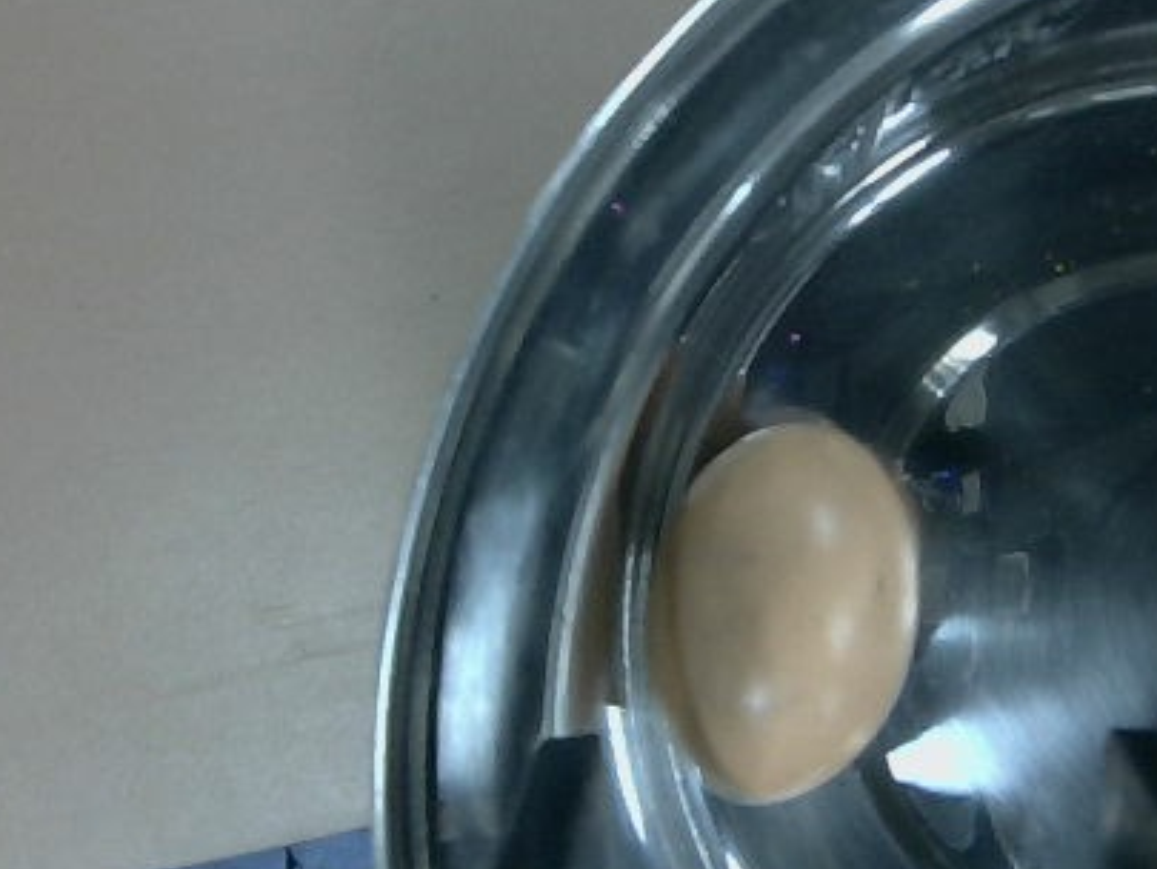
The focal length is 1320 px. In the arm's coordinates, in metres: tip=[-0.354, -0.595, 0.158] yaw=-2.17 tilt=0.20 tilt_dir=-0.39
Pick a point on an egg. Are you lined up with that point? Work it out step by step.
Egg: at (781, 621)
Spot straight below the gripper: (838, 712)
Gap right in the image ≈ -0.009 m
Gap up in the image ≈ 0.015 m
Image right, in the arm's axes = (cos(yaw), sin(yaw)) = (cos(-2.17), sin(-2.17)) = (-0.564, -0.826)
Image up, in the arm's axes = (-sin(yaw), cos(yaw)) = (0.826, -0.564)
Move = gap right × image right + gap up × image up = -0.009 × (-0.564, -0.826) + 0.015 × (0.826, -0.564) = (0.017, -0.001) m
New position = tip + move = (-0.354, -0.595) + (0.017, -0.001) = (-0.337, -0.596) m
Distance to move = √(0.017² + (-0.001)²) = 0.017 m
Lined up (within 0.02 m)? 0.017 < 0.02, so yes
